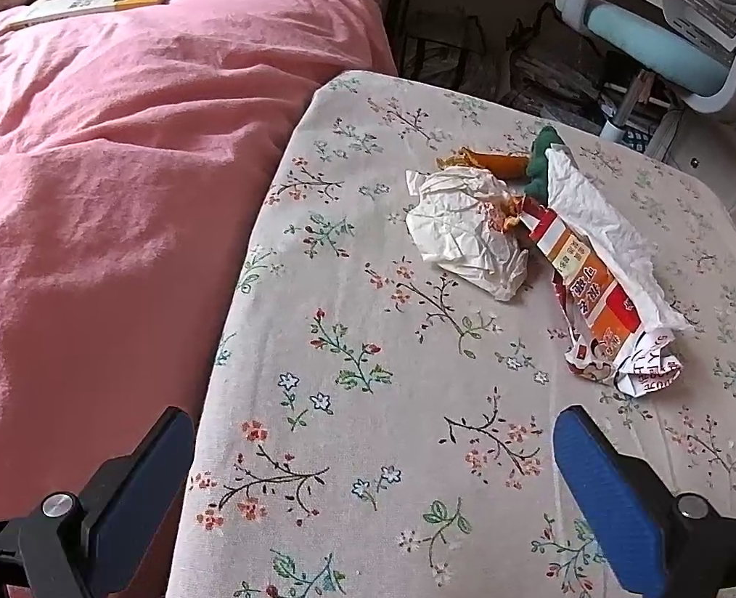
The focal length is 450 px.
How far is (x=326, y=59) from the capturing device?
406 millimetres

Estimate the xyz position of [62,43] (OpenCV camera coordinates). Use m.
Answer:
(-0.304, -0.249, 0.312)

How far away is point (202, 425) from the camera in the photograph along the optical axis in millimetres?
186

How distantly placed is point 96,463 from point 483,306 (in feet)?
0.73

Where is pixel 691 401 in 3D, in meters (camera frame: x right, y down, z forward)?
(0.217, 0.070, 0.238)

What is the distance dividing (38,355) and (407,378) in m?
0.18

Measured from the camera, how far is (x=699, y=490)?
196 mm

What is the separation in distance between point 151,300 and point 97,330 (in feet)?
0.11

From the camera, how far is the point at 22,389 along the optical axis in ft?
0.51

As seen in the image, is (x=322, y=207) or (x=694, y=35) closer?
(x=322, y=207)

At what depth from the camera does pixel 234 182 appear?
27.6 centimetres

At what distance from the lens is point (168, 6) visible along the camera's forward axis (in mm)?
392

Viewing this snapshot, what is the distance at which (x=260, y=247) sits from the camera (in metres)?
0.25

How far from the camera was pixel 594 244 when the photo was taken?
0.26 metres

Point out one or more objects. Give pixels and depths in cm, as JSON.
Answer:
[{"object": "orange-red snack wrapper", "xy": [588, 297], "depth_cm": 24.5}, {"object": "floral tablecloth", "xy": [374, 431], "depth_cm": 19.7}, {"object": "pink bed", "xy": [11, 221], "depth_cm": 17.4}, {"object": "crumpled white paper", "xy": [464, 239], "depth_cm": 26.6}, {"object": "white tissue", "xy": [599, 232], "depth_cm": 28.1}]

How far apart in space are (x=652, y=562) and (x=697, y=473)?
21.8 cm

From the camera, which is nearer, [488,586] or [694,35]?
[488,586]

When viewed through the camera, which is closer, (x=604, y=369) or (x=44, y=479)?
(x=44, y=479)
